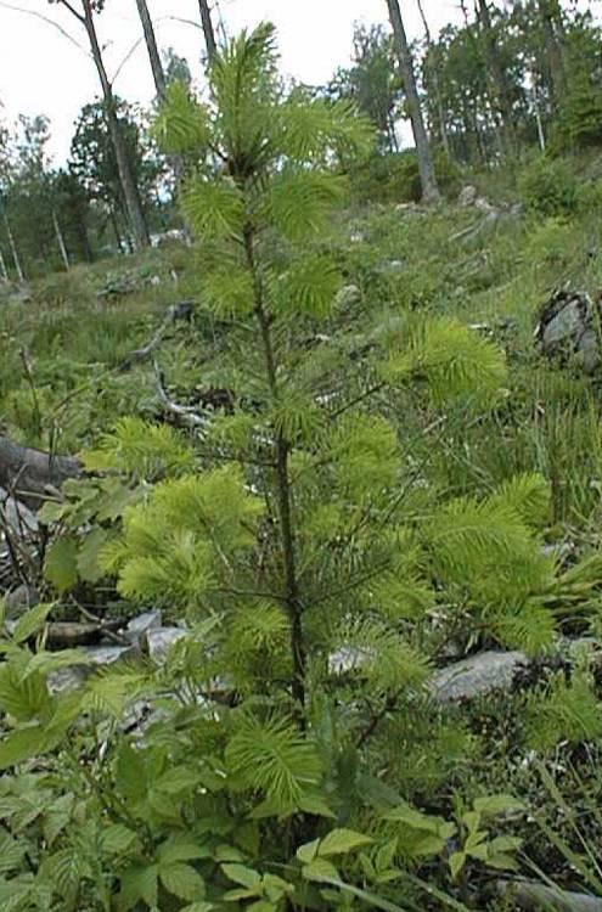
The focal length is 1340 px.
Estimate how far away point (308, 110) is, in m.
2.14
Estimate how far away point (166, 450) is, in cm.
220.6
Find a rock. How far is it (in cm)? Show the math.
Location: (477, 676)
Endpoints: (431, 690), (528, 659)
Size in the image = √((528 − 431)² + (690 − 659)²) = 102 px
True size ≈ 19.4 cm
Depth = focal length × true size ÷ size in the image = 1340 × 19.4 ÷ 102 = 254.9 cm
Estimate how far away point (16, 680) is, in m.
2.13
